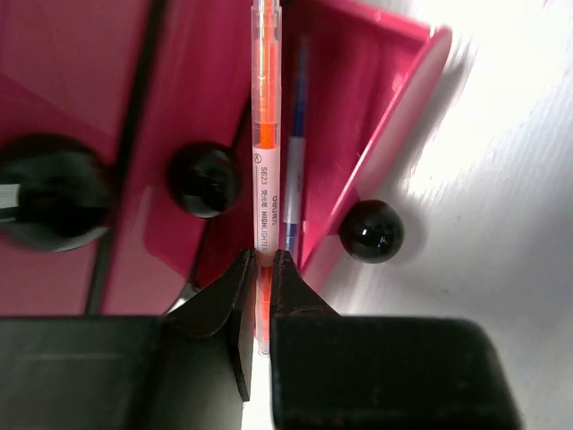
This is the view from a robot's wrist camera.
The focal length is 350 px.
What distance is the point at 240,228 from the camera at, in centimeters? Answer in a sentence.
Along the camera's viewing axis, the point at 240,228 is 22.2 cm out.
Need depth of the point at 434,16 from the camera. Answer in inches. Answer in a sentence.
The camera sees the point at 434,16 at a depth of 6.7 in.
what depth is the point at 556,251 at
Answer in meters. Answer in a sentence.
Seen from the camera, the point at 556,251 lies at a depth of 0.160 m.
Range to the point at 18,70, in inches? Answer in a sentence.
The distance between the lens and the point at 18,70 is 3.2 in.
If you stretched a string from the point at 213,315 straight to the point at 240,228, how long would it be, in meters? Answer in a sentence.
A string stretched from the point at 213,315 to the point at 240,228 would measure 0.144 m.
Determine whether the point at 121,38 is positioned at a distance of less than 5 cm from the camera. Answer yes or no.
No.
